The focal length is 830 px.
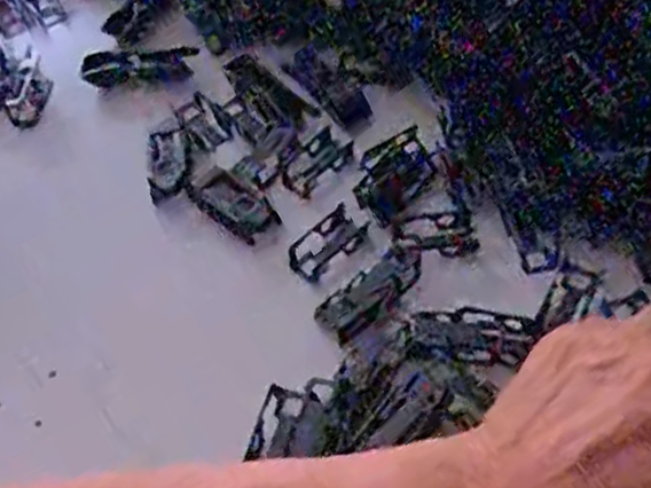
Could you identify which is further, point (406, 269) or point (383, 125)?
point (383, 125)

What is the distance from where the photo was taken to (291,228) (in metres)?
0.41

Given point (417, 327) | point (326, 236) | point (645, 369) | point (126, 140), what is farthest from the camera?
point (126, 140)

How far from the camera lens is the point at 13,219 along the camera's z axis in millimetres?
494

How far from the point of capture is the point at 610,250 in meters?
0.38

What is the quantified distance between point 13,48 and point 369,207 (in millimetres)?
259

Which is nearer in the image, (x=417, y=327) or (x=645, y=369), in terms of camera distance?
(x=645, y=369)

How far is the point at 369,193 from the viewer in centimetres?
41.4

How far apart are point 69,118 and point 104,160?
0.122ft

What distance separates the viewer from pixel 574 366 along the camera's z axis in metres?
0.28

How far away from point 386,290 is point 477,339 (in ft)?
0.15

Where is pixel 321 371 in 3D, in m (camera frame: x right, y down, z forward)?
(-0.002, 0.055, 0.356)

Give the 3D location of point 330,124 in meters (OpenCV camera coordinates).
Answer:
(0.003, -0.063, 0.437)

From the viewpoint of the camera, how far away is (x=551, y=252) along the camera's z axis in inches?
15.05

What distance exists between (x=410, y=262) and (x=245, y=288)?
8.1 centimetres

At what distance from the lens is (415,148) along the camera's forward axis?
422mm

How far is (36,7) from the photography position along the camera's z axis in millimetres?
544

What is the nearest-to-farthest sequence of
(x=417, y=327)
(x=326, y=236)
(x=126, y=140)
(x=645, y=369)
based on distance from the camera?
(x=645, y=369)
(x=417, y=327)
(x=326, y=236)
(x=126, y=140)

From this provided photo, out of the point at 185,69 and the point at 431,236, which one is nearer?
the point at 431,236

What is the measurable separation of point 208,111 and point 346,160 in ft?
0.30

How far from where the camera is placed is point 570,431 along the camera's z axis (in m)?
0.26

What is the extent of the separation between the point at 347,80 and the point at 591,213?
0.15 metres

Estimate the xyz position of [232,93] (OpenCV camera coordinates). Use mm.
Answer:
(-53, -86, 471)
